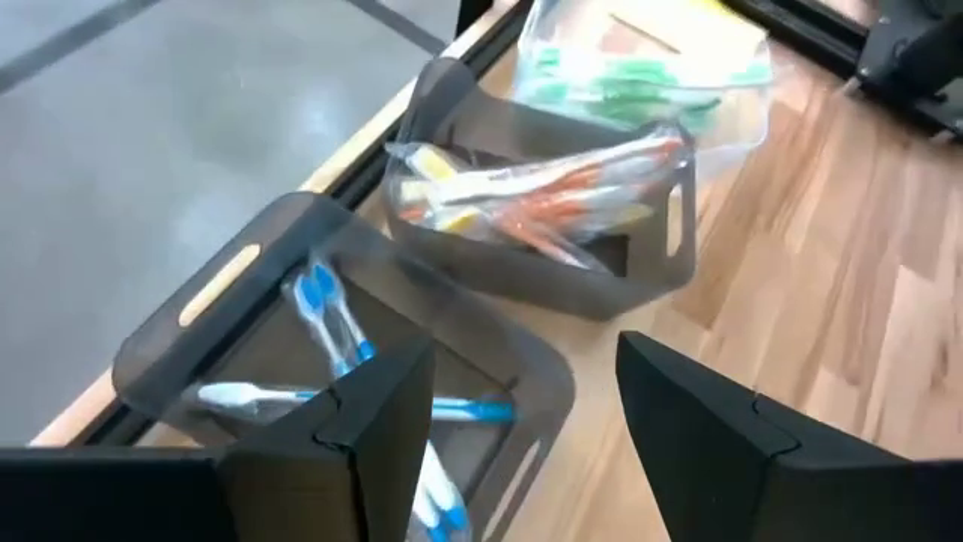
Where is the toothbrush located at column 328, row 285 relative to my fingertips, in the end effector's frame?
left 111 mm, down 57 mm, forward 194 mm

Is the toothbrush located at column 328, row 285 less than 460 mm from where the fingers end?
yes

